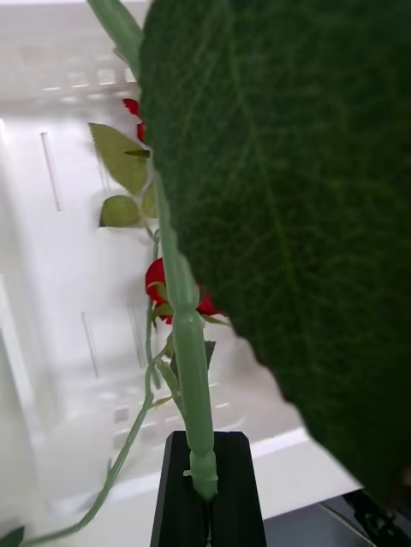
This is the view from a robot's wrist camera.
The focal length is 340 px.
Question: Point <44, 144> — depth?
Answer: 314 millimetres

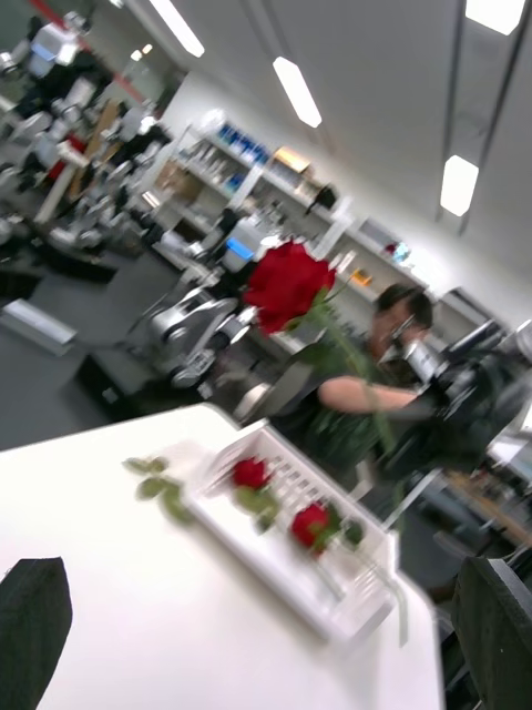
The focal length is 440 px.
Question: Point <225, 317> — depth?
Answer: 2283 millimetres

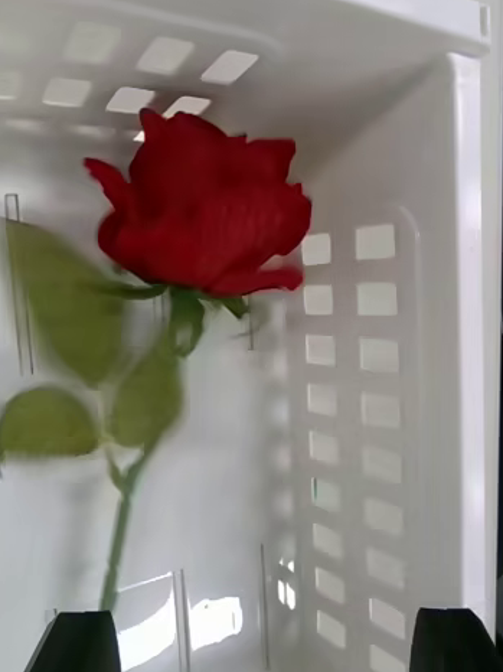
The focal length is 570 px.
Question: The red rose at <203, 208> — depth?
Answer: 200 millimetres

